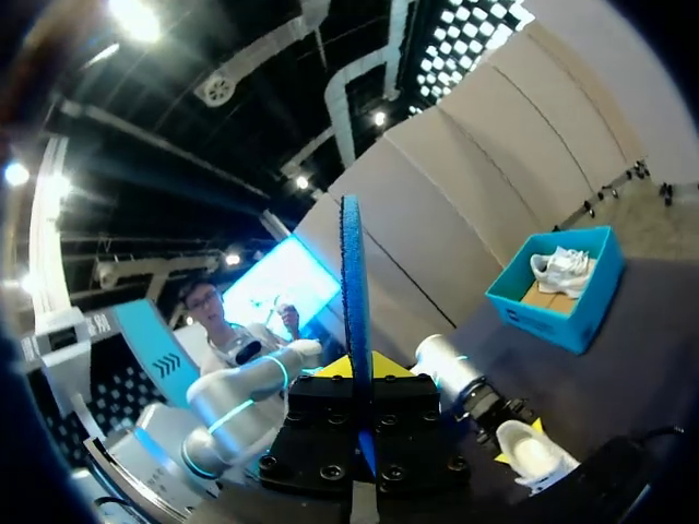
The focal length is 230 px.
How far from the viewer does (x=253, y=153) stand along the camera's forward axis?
441.3 centimetres

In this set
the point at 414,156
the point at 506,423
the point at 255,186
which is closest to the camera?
the point at 506,423

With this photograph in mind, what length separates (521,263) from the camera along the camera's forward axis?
676mm

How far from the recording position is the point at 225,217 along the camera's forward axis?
5149 millimetres

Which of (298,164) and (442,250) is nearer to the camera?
(442,250)

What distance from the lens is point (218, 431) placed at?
266 mm

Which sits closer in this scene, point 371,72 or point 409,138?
point 409,138

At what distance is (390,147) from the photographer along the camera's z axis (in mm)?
1710

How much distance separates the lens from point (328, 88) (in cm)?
398.1

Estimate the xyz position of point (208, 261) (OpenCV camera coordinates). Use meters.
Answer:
(-4.444, -0.198, 5.418)

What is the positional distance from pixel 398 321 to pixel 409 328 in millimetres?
121

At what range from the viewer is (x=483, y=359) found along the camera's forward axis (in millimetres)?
631

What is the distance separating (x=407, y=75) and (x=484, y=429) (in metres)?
6.55

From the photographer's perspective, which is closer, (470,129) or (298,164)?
(470,129)

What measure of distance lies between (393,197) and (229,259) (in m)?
5.89

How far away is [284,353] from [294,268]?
1.33 m

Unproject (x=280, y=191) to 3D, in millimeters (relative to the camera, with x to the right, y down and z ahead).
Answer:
(-2324, -2099, 5741)

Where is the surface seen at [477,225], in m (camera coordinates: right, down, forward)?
(0.934, -0.358, 1.731)

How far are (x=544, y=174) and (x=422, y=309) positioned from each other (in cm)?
184.1

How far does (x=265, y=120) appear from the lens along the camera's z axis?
3932 mm

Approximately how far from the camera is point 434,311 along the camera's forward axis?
1.97m

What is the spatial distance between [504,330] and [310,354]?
0.64 m

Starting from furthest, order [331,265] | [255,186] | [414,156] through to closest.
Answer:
1. [255,186]
2. [331,265]
3. [414,156]
